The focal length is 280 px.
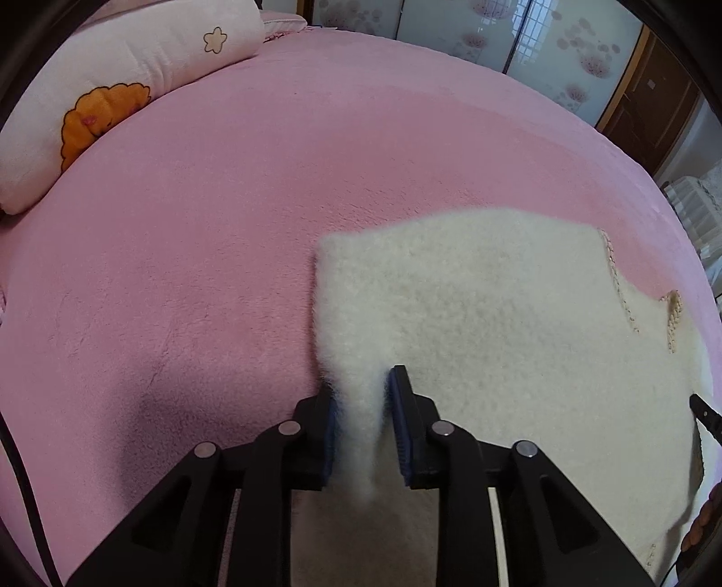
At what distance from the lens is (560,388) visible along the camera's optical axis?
0.108 meters

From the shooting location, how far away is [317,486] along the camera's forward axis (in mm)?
64

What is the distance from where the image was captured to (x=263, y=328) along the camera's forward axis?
4.56 inches

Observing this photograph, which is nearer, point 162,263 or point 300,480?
point 300,480

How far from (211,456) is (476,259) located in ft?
0.480

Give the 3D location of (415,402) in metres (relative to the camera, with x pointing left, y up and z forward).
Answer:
(-0.019, -0.032, 0.088)

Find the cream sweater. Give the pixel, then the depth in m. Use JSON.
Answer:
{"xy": [497, 316], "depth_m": 0.124}

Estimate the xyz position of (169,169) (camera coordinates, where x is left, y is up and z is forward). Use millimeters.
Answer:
(154, 113, 167)

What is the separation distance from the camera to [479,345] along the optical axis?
11.8cm

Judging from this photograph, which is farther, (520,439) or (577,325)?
(577,325)

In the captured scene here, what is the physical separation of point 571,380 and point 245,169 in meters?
0.243

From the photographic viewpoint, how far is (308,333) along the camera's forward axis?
0.384 feet

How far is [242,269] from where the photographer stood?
0.424ft

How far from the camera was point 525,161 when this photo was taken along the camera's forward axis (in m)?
0.246

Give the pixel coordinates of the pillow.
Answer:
(113, 90)

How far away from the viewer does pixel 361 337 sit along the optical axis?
11.2 centimetres

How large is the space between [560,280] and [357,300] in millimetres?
131

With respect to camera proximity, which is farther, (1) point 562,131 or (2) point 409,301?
(1) point 562,131

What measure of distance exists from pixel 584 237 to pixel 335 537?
262 mm

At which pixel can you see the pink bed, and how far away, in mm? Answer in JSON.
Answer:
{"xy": [203, 235], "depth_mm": 137}
